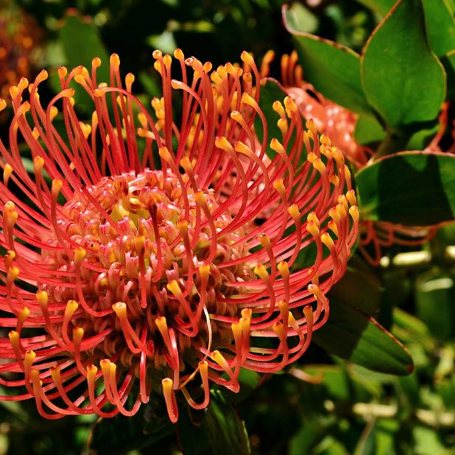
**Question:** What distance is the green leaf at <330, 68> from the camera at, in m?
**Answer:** 0.279 metres.

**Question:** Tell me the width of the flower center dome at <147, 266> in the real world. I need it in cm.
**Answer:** 4.7 centimetres.

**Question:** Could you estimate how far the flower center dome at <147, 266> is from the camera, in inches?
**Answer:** 9.9 inches.

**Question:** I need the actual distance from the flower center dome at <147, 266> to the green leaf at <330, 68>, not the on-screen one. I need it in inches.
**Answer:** 2.9 inches.

